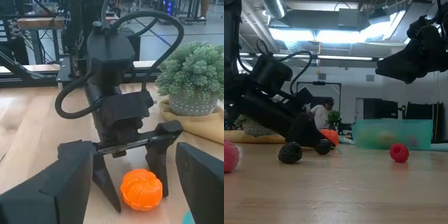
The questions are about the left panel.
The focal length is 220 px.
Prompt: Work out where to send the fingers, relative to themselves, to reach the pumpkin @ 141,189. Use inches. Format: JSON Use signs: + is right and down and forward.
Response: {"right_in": 0.9, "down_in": 4.5, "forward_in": 4.7}

